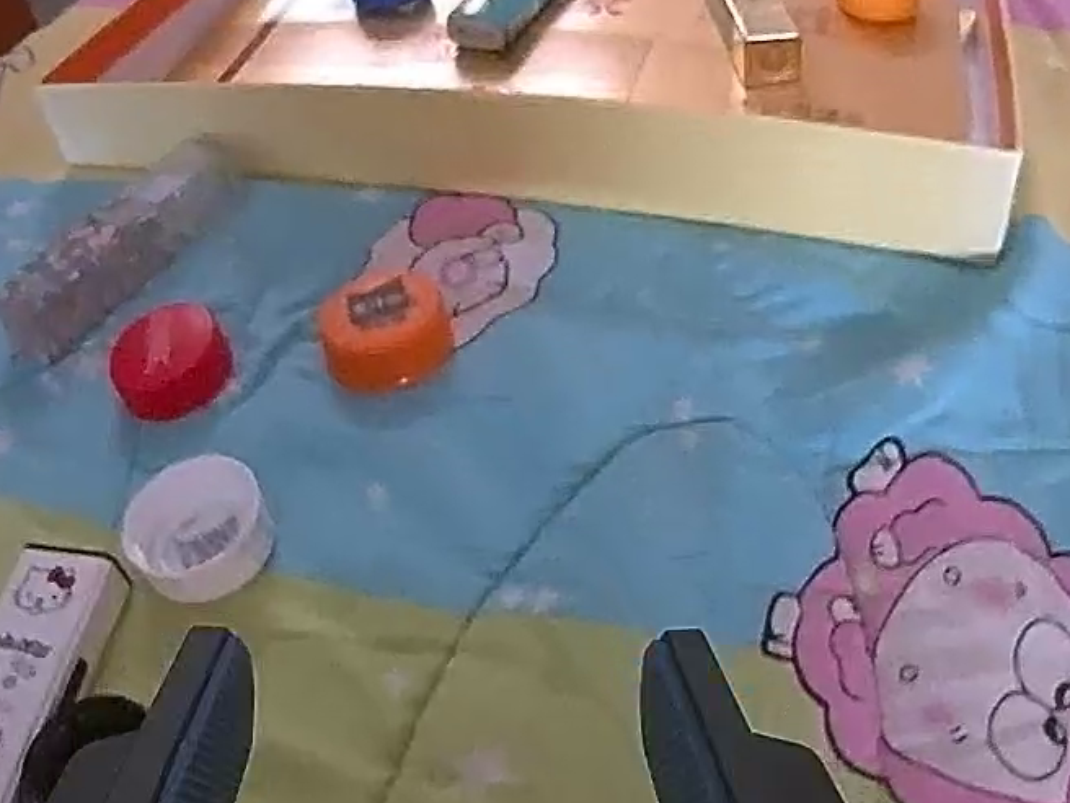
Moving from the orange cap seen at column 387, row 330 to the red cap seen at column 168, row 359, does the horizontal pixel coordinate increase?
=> no
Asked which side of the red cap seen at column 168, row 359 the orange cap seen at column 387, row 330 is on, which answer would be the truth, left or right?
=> right
